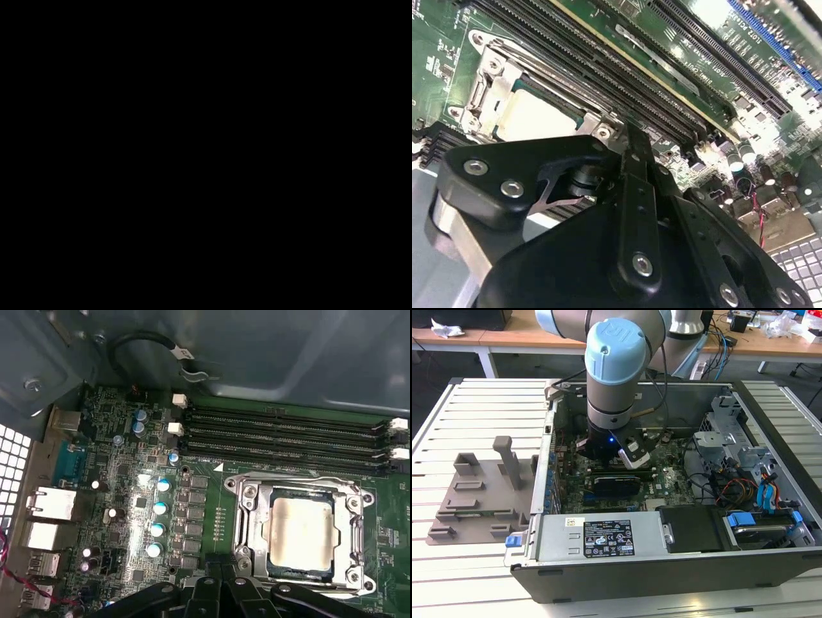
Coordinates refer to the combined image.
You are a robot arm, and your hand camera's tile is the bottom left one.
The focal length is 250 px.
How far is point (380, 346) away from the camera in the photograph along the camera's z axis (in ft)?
0.409

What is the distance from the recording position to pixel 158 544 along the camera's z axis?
0.545 ft

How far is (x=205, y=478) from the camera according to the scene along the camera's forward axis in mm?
170

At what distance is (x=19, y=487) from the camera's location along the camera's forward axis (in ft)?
0.450

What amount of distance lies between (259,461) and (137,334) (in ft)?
0.358

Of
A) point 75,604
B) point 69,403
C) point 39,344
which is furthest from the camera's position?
point 69,403

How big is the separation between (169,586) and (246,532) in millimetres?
72

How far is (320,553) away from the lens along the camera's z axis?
6.30 inches

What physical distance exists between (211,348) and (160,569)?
0.459 ft

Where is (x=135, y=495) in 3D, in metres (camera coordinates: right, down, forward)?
(-0.047, 0.019, 0.175)

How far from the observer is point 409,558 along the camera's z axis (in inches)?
6.60

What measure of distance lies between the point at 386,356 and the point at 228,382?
0.092 meters

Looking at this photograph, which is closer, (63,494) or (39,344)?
(39,344)

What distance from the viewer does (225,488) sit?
0.176m

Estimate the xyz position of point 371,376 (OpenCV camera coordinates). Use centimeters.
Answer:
(9.9, -5.4, 14.9)

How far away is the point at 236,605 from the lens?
99 millimetres

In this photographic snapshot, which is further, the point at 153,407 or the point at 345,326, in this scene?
the point at 153,407
